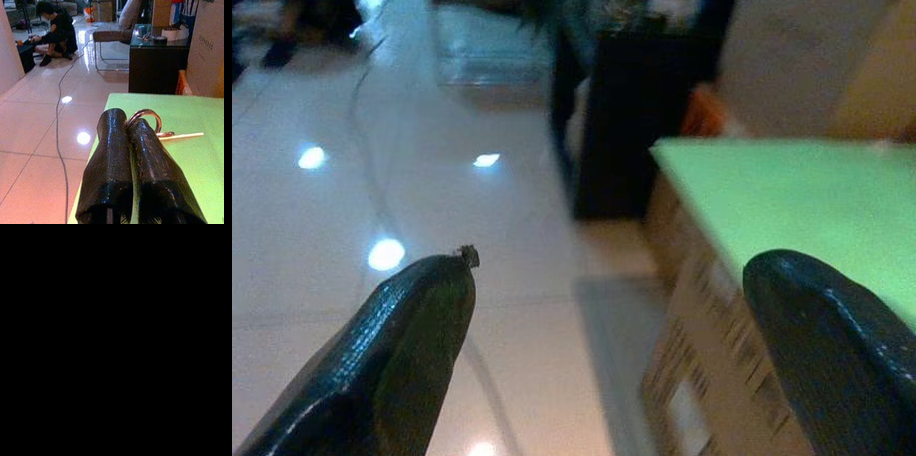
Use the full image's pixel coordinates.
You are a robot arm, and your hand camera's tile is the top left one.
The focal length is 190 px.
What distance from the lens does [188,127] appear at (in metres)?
0.396

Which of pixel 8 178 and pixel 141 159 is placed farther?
pixel 8 178

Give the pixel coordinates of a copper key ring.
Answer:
[150, 116]

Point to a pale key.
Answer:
(184, 136)

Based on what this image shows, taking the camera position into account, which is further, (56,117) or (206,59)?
(56,117)

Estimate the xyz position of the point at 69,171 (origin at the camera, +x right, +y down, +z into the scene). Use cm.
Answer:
(-21.3, 29.6, 93.7)

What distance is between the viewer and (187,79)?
79.2cm

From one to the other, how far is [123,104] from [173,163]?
1.361ft

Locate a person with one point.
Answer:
(54,28)

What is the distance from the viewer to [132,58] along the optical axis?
88.9 cm

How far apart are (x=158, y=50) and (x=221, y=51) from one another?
0.383m

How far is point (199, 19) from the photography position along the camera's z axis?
0.686 metres

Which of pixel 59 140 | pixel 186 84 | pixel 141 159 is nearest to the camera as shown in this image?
pixel 141 159

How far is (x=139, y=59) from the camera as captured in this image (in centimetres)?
88.5

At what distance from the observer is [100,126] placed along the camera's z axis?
0.091 m

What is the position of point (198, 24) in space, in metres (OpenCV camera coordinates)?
(0.318, -0.323, 0.696)

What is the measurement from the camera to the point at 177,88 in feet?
2.952

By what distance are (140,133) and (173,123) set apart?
34.9 centimetres

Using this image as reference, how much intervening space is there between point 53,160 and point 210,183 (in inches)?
33.32

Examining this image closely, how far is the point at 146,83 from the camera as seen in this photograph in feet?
3.095
